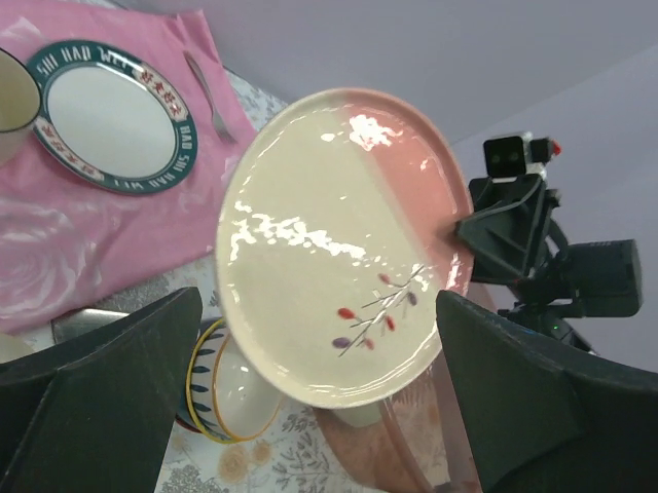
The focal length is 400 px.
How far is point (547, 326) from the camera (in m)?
0.396
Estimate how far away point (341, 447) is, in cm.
58.6
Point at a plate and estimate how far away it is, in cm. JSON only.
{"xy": [336, 252], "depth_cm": 25.8}
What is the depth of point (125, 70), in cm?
51.2
